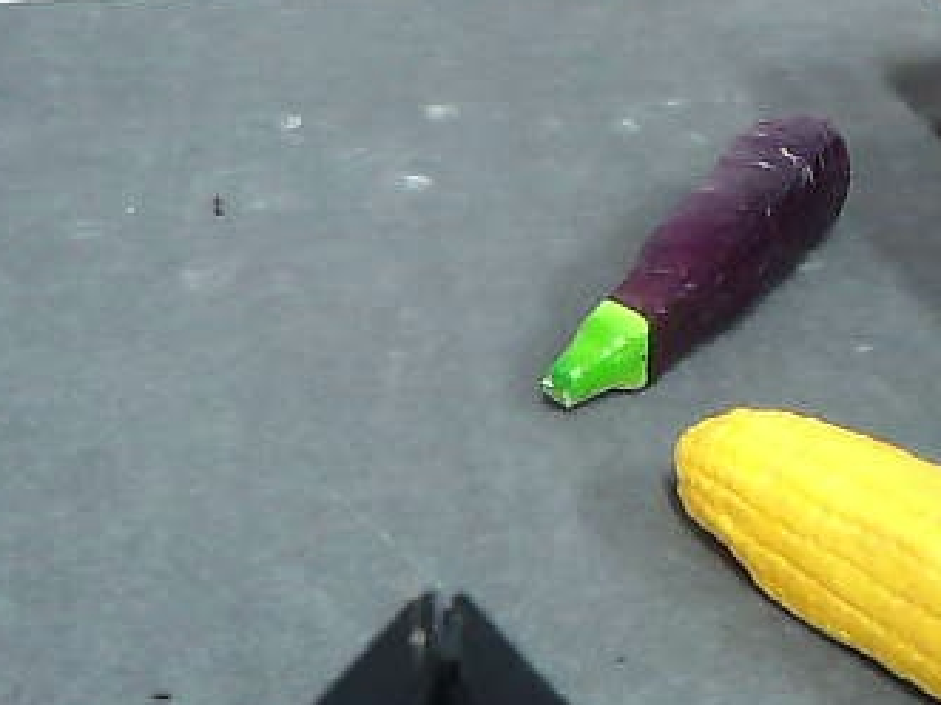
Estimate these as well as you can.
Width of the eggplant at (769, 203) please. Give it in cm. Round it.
Measured across, the eggplant at (769, 203) comes to 4 centimeters.

